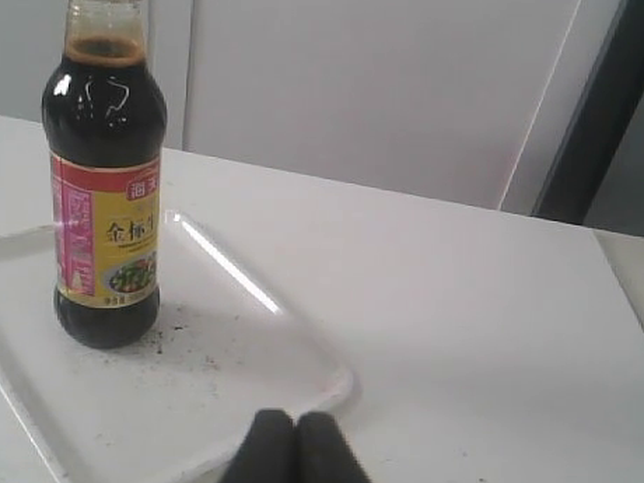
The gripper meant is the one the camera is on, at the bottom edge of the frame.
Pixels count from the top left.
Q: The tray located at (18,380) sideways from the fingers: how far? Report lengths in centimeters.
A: Laterally, the tray located at (18,380) lies away from the gripper tips by 16 cm to the left.
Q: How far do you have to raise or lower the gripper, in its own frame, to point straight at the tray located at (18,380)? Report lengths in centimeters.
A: For the arm to point straight at the tray located at (18,380), its up/down shift in gripper coordinates is 13 cm down.
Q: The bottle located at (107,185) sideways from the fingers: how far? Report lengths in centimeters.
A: Laterally, the bottle located at (107,185) lies away from the gripper tips by 10 cm to the left.
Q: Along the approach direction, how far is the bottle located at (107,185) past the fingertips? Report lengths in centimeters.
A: The approach depth from the fingertips to the bottle located at (107,185) is about 27 cm.
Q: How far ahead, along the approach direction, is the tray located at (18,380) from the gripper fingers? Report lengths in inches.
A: The forward offset of the tray located at (18,380) from the gripper's fingertips along the approach axis is 11 in.
